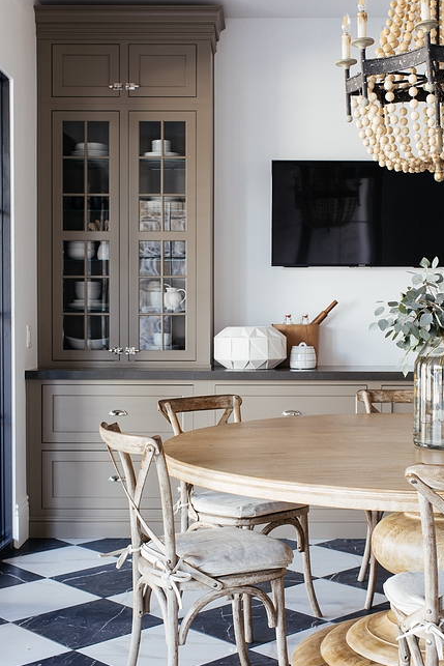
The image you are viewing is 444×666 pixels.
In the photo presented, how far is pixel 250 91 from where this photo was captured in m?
4.81

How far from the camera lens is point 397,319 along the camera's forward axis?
8.20ft

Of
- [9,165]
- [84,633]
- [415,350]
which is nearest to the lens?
[415,350]

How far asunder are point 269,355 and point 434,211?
1291 millimetres

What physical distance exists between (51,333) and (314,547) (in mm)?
1811

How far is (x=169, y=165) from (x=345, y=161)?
1.00 m

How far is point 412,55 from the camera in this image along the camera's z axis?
8.07 feet

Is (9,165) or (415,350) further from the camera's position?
(9,165)

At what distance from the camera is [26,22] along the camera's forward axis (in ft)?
14.4

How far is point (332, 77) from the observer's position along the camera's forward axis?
477 cm

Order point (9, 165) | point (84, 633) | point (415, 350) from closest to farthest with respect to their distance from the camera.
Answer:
point (415, 350) → point (84, 633) → point (9, 165)

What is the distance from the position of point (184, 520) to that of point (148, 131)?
2.31 metres

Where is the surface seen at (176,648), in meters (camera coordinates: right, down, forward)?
(-0.12, 0.86, 2.24)

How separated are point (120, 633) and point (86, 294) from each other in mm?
2049

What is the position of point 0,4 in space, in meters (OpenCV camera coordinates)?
(-1.05, -1.55, 3.96)

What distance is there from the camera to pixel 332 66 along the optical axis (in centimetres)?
477

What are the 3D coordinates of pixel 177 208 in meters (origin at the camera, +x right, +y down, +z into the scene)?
(-0.24, -0.68, 4.52)

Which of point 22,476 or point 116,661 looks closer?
point 116,661

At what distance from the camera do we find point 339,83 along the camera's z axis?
4.77m

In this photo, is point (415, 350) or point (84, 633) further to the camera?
point (84, 633)

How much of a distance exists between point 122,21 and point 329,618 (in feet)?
10.6

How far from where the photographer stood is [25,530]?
14.1 ft

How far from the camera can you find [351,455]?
2406mm
